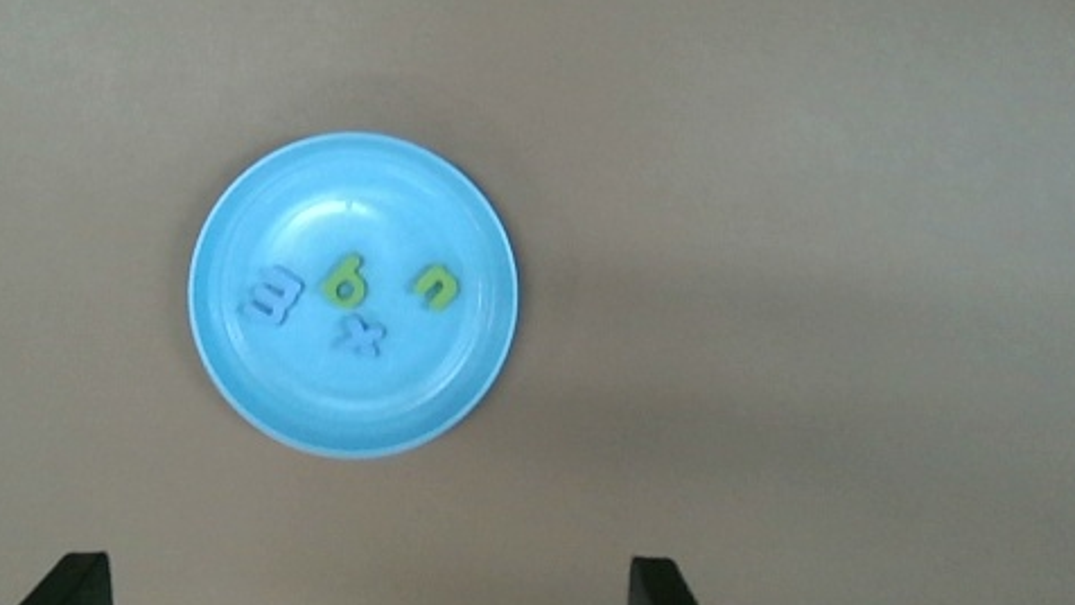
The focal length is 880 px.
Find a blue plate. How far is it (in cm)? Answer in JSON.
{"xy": [355, 276], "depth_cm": 54.4}
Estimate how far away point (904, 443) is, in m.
0.586
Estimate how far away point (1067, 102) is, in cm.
55.9
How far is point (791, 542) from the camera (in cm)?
59.2
